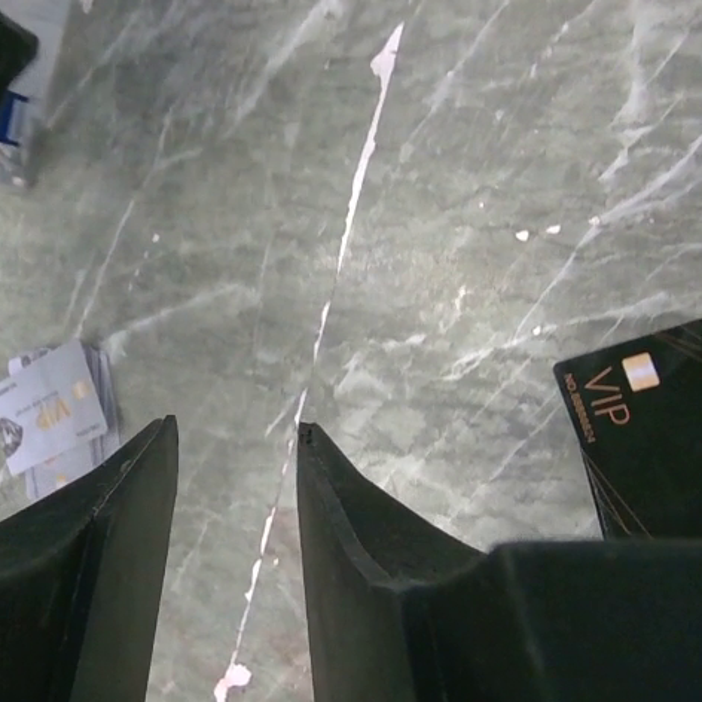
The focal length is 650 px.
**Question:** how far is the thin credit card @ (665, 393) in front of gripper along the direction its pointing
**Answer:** 4.7 cm

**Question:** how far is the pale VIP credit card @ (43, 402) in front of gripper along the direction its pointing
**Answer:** 12.9 cm

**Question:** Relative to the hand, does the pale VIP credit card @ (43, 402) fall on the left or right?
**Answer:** left

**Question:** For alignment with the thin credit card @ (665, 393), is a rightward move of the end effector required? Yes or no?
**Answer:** yes

